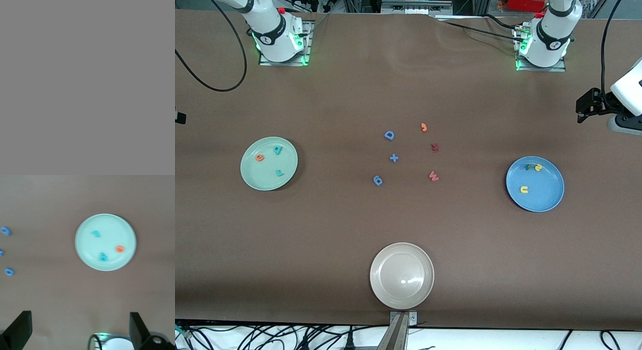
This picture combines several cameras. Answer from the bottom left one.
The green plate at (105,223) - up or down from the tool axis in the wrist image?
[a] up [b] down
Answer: a
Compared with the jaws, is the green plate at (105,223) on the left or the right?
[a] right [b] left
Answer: a
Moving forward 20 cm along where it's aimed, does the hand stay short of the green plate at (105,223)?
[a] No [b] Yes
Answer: b
